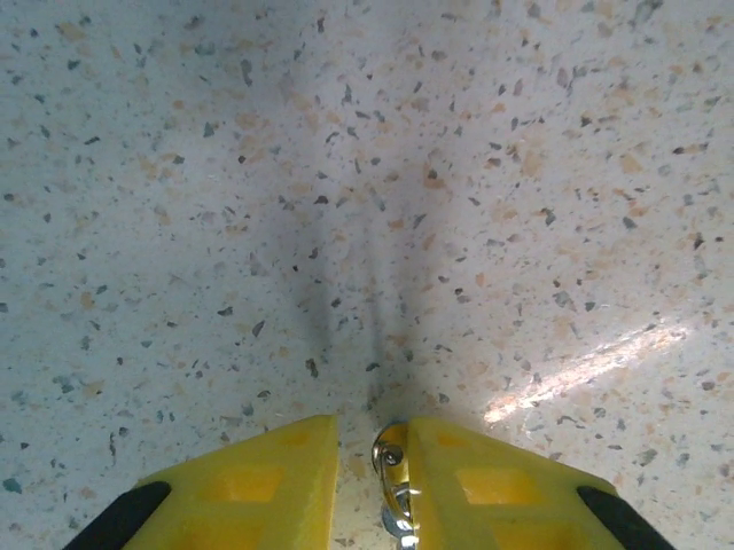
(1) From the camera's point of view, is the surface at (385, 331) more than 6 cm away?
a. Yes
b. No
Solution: a
